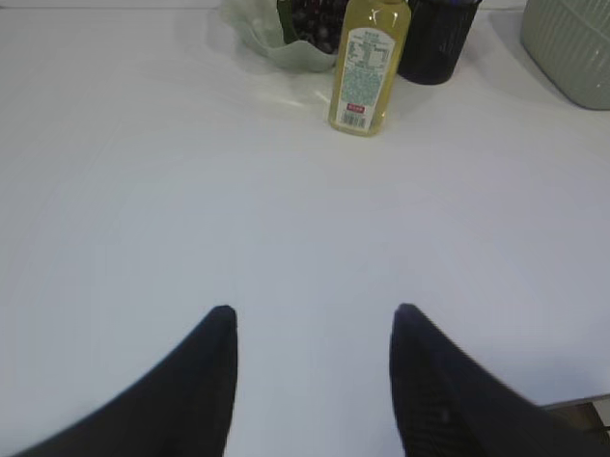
i need the depth for the bottle at (370, 63)
(Unit: inches) Answer in JSON.
=> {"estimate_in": 17.7}
The spot at (222, 307) to the bottle at (370, 63), how far in inches? Answer in JSON.
=> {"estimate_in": 10.4}
Depth reading at the spot at (355, 86) in inches? Answer in JSON.
=> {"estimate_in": 18.6}
Compare the depth of the spot at (225, 277) and the spot at (277, 75). Which is farther? Answer in JSON.
=> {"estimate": "spot at (277, 75)"}
Give the depth of the spot at (276, 444) relative to the camera. (Unit: inches) Answer in JSON.
=> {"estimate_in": 12.8}
How long would a straight line from the spot at (277, 75) to the spot at (280, 67) be in inches? Answer in JSON.
=> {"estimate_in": 0.6}
What's the distance to the spot at (280, 67) from the camera position in inches? Answer in JSON.
=> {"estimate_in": 23.0}
